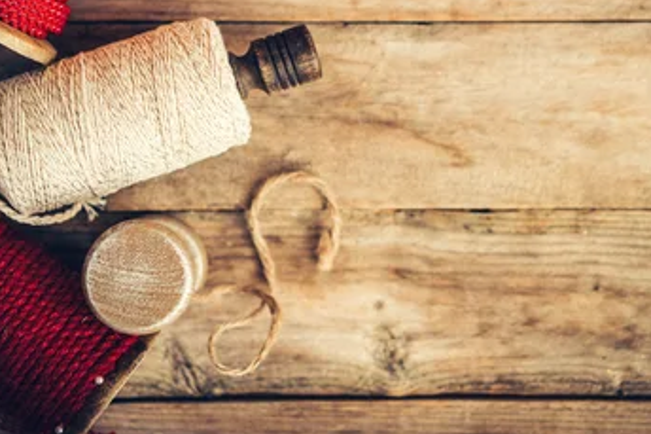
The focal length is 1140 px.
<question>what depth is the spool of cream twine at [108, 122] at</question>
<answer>41.6 cm</answer>
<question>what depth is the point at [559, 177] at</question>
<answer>46.7 cm</answer>
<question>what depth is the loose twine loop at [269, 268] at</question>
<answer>46.0 cm</answer>
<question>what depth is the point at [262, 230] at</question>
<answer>46.5 cm</answer>
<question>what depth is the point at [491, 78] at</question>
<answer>46.4 cm</answer>
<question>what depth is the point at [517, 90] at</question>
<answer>46.5 cm</answer>
